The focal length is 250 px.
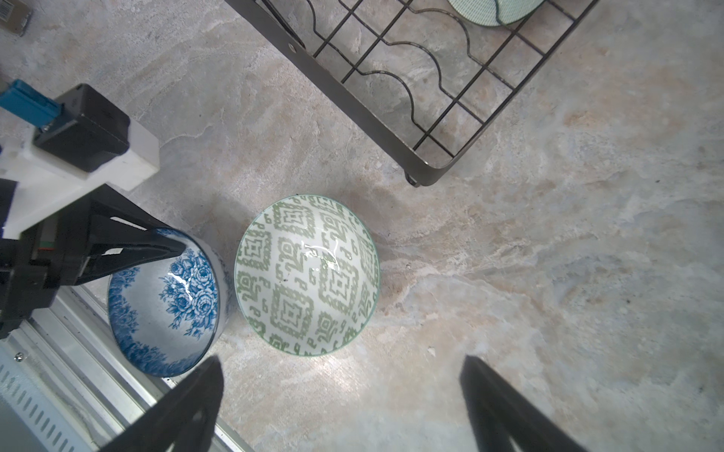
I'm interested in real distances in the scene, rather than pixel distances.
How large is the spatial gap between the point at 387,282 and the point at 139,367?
225 millimetres

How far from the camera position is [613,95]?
223mm

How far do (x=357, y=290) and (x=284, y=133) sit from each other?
0.169 metres

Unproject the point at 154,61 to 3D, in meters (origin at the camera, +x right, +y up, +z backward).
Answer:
(-0.222, 0.182, -0.299)

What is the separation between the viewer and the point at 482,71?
0.785 ft

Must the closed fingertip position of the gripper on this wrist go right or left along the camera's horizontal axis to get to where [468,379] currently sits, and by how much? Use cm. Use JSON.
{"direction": "right", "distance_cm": 4.6}

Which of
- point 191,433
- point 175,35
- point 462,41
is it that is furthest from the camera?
point 175,35

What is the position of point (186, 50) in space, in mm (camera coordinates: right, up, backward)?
(-180, 191, -293)

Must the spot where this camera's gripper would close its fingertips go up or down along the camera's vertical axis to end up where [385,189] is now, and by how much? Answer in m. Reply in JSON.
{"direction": "up", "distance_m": 0.084}

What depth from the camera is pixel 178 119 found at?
0.950ft

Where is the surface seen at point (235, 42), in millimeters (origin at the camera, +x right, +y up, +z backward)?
(-120, 193, -283)

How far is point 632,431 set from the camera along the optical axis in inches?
8.16

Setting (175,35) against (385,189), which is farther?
(175,35)

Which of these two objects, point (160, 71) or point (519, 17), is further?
point (160, 71)

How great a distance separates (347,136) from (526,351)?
24.9 cm

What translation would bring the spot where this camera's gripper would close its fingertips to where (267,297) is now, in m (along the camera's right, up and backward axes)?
(-0.067, -0.009, -0.134)

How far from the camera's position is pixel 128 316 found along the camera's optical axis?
0.237 m

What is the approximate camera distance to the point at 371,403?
0.788 ft

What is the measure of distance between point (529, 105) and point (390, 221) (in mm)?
162

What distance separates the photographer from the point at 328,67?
0.865ft

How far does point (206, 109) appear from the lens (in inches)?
11.20

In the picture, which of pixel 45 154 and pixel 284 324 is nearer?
pixel 45 154

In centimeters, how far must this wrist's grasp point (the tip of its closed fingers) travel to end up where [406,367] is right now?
17.2

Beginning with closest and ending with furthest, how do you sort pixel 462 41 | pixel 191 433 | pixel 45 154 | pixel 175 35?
pixel 191 433, pixel 45 154, pixel 462 41, pixel 175 35

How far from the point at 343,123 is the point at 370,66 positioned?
61mm

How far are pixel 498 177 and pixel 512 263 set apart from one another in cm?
7.5

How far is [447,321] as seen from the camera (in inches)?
9.21
